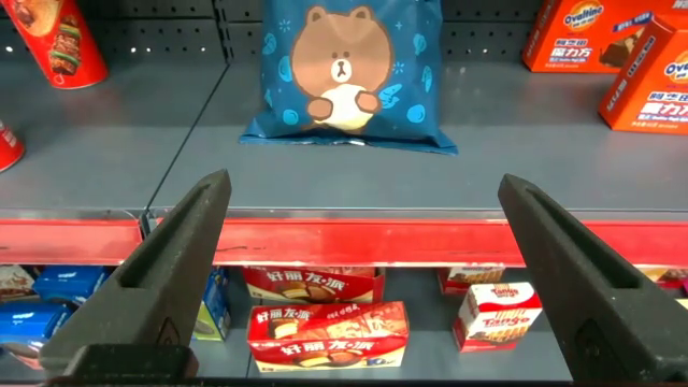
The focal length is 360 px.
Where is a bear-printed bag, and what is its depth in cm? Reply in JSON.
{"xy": [352, 58], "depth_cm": 26.6}
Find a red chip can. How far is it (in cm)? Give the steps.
Pixel: (48, 22)
Edge pixels: (32, 52), (84, 20)
Size in the image = √((84 − 32)² + (52 − 20)²) = 61 px
Actual size ≈ 6.7 cm
Distance from the camera = focal length × actual size / size in the image = 360 × 6.7 / 61 = 39.5 cm
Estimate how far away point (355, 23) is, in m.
0.259
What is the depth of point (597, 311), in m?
0.075
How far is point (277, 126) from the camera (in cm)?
30.6
